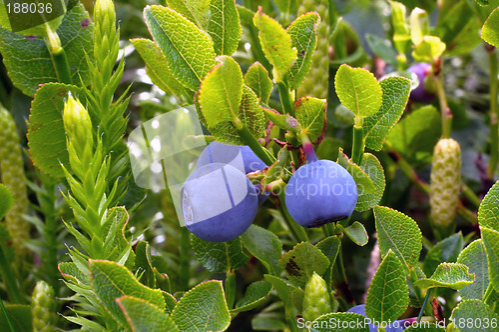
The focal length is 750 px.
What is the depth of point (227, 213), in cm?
7.9
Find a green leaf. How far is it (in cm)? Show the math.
Pixel: (49, 128)
Edge pixels: (47, 173), (53, 83)
Size in pixels = sqrt((53 - 47)**2 + (173 - 83)**2) = 90 px
Real size ~ 1.1 cm
Depth = focal length * real size / size in pixels = 750 * 1.1 / 90 = 9.2 cm
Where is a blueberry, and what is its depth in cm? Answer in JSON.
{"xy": [218, 202], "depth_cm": 7.9}
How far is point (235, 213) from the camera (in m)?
0.080
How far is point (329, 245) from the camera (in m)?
0.082
